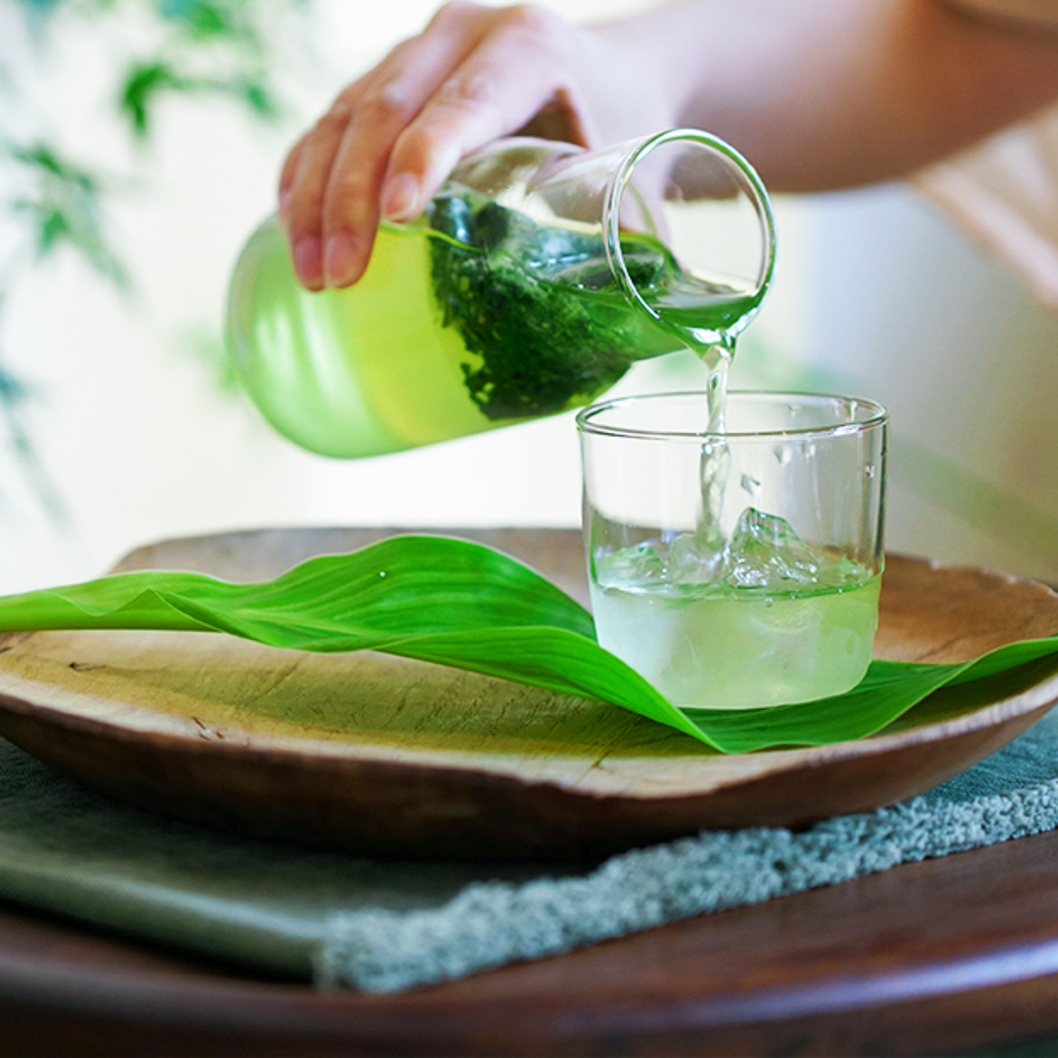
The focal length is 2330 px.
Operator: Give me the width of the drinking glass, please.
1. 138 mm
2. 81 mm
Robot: 2
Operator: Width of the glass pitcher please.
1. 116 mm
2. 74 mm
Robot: 2
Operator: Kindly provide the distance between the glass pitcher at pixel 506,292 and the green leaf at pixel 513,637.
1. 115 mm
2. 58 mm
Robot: 1
